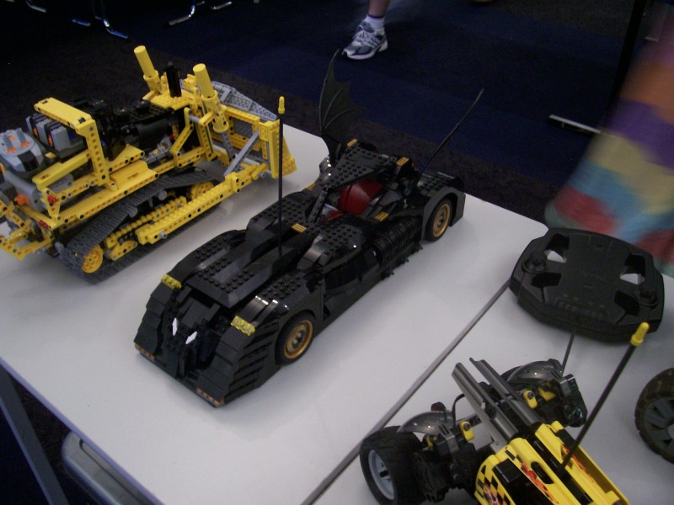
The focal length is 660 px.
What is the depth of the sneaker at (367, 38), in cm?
331.4
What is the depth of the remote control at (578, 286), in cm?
76.1
